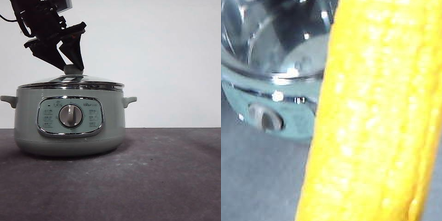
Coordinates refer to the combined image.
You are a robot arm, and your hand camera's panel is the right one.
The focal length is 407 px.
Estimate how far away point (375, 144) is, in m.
0.11
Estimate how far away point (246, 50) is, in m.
0.47
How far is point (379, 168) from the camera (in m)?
0.11
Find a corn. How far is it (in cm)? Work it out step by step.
Location: (384, 116)
Opposite edges: (316, 118), (438, 141)
Span in the image = sqrt((438 - 316)^2 + (141 - 118)^2) = 124 px
Real span ≈ 3.4 cm
Distance from the camera = focal length * real span / span in the image = 407 * 3.4 / 124 = 11.2 cm
